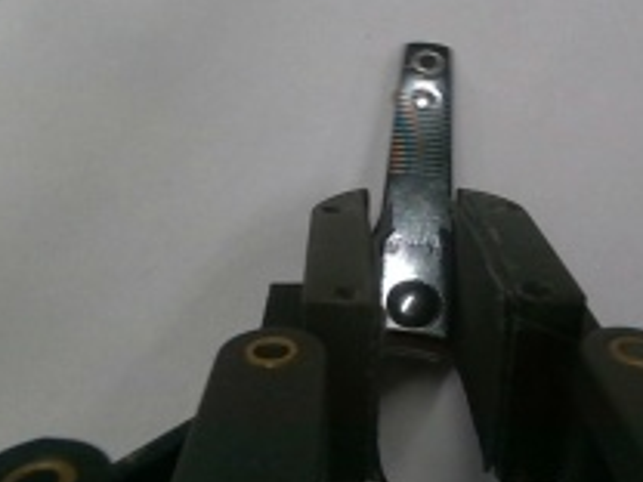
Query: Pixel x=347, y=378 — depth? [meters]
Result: Depth: 0.076 m.
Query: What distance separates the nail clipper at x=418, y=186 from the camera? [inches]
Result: Close to 3.8 in.
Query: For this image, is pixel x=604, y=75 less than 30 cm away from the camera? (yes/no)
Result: Yes.
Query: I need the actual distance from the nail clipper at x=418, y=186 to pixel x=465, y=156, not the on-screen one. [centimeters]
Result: I'd say 2.5 cm.
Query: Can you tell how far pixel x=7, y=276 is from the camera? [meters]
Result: 0.112 m.
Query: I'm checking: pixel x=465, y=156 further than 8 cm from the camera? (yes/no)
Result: Yes.
